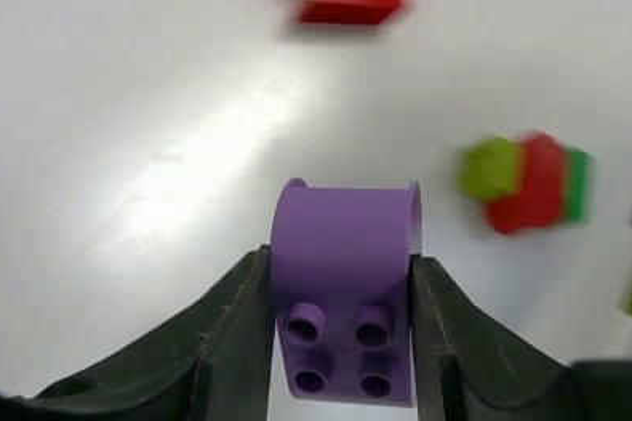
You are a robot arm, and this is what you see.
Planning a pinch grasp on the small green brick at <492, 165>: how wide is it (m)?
0.038
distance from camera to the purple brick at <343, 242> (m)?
0.141
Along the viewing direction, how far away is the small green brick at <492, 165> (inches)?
14.8
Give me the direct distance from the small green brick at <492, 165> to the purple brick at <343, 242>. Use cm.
25.0
